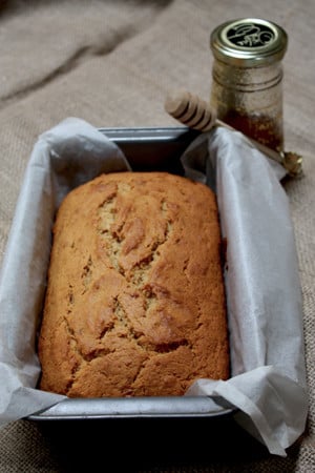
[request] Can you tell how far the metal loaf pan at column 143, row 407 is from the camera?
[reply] 626 mm.
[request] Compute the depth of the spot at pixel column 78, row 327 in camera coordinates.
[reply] 691 mm.
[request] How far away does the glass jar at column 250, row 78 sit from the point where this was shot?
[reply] 806 mm.
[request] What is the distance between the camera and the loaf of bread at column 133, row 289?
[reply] 698 mm.
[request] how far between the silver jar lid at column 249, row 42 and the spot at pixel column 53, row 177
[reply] 199 mm.
